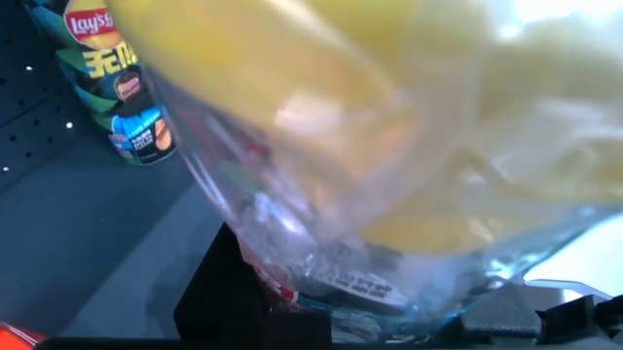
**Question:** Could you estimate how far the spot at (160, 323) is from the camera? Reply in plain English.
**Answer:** 10.1 inches.

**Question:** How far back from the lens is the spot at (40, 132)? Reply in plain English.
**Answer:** I'd estimate 12.8 inches.

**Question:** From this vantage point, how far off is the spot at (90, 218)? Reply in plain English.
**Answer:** It's 12.1 inches away.

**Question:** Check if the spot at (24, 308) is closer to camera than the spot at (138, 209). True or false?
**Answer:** true

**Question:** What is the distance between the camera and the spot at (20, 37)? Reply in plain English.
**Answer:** Roughly 11.1 inches.

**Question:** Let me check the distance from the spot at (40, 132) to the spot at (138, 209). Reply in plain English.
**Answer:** Roughly 5.1 inches in a straight line.

